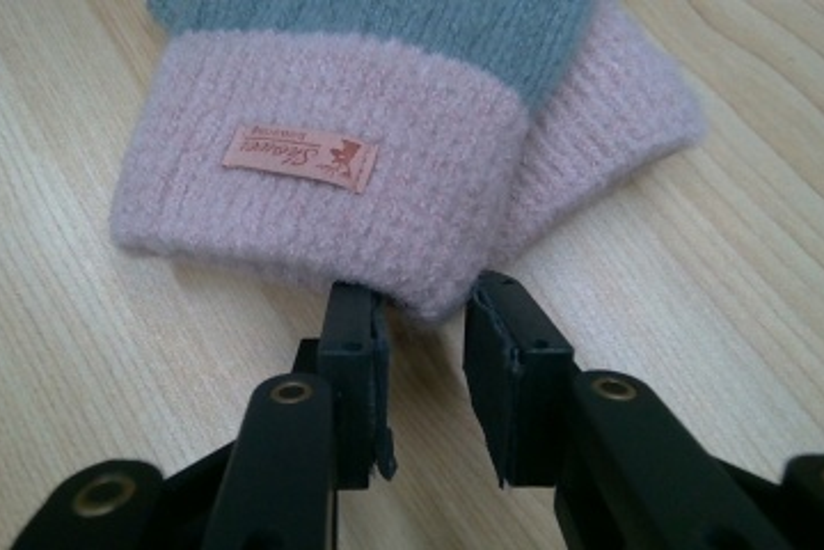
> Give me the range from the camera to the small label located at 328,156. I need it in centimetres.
About 10.6 cm.
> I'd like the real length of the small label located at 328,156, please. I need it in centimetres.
About 3.1 cm.
